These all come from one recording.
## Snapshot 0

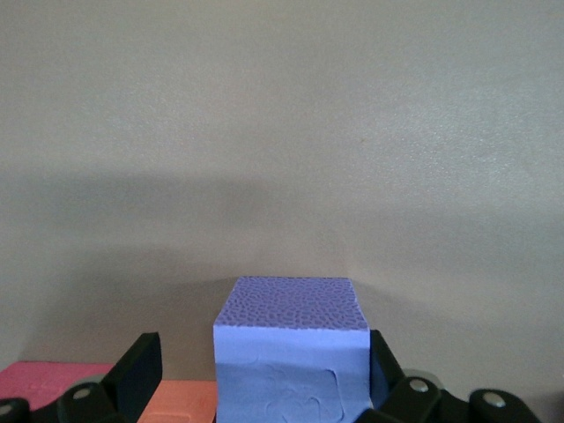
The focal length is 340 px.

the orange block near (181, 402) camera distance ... 18.5 cm
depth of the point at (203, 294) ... 18.8 cm
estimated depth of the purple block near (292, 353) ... 12.7 cm
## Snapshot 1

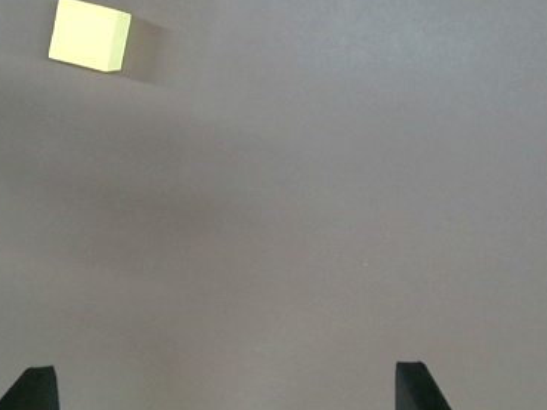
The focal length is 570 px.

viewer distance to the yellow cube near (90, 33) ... 55.7 cm
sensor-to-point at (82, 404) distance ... 72.8 cm
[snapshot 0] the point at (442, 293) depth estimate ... 18.3 cm
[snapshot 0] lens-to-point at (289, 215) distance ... 18.1 cm
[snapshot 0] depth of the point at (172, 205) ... 18.3 cm
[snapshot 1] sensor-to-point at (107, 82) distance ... 62.7 cm
